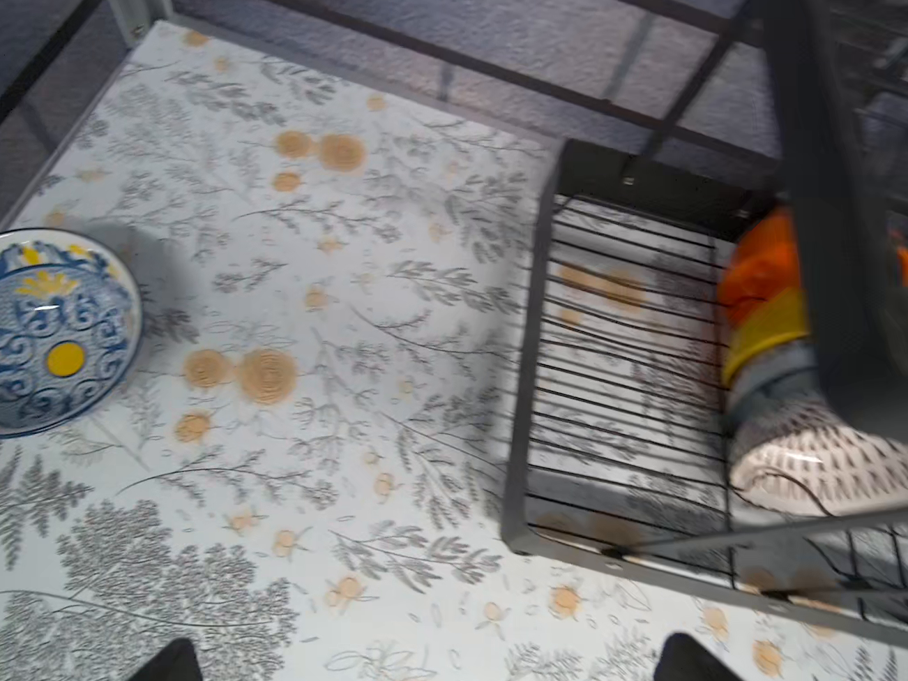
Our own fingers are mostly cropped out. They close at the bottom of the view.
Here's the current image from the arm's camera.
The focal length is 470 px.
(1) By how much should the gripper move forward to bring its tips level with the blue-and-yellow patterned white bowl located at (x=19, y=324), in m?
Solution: 0.219 m.
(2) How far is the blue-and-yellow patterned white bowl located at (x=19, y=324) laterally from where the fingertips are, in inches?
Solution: Looks like 10.0 in left.
